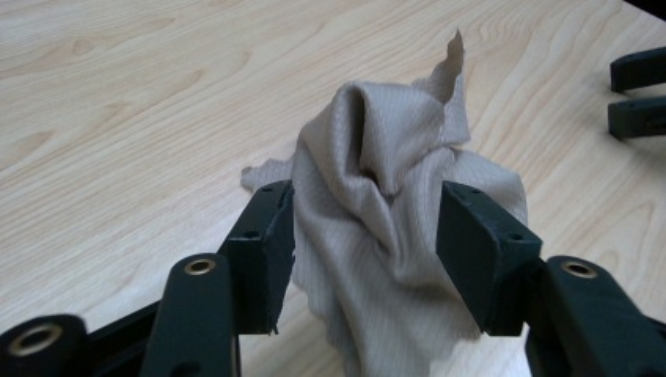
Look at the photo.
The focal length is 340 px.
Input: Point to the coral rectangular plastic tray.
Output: I'd need a view that shows the coral rectangular plastic tray, and this one doesn't.
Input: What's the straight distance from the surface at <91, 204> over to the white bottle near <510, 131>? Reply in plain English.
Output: There isn't a white bottle in this view.
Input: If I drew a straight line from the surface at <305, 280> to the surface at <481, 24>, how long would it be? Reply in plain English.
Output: I'd say 0.252 m.
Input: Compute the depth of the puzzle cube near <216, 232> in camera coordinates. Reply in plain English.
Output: I can't see the puzzle cube here.
